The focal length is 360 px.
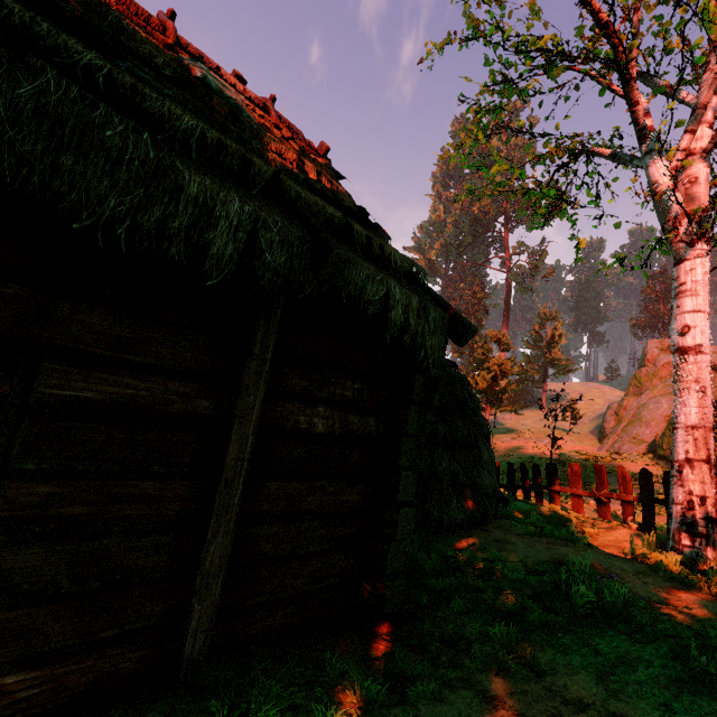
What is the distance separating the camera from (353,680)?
291 cm

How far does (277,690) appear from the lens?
272 cm

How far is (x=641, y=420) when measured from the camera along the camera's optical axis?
96.3 feet

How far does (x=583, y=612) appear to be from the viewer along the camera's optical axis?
3508 millimetres

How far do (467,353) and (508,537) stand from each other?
59243 mm

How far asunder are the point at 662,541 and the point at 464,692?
6.25 m

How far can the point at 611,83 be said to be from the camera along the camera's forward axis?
8.62 metres

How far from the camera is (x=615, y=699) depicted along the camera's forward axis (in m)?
2.64

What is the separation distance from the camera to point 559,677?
2.90m

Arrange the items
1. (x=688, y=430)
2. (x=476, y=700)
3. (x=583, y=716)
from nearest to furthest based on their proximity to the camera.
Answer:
(x=583, y=716), (x=476, y=700), (x=688, y=430)

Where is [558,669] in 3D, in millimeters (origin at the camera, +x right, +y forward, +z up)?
(1660, 2977, -2581)

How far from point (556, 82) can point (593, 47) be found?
170cm

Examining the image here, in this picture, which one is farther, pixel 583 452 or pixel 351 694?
pixel 583 452

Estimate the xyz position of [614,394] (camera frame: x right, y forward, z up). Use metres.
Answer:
(43.04, 60.28, -6.12)

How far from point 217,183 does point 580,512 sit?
1019 cm

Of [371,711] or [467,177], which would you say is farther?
[467,177]

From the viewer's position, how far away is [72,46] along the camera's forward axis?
2277mm

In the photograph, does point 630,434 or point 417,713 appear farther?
point 630,434

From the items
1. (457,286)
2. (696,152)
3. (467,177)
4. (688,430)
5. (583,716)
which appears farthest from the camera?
(467,177)

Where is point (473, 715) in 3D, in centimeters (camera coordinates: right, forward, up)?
(85, 265, -264)

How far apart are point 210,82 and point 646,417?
36.4m

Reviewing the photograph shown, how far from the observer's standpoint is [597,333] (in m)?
75.9

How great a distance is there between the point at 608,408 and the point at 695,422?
116 ft
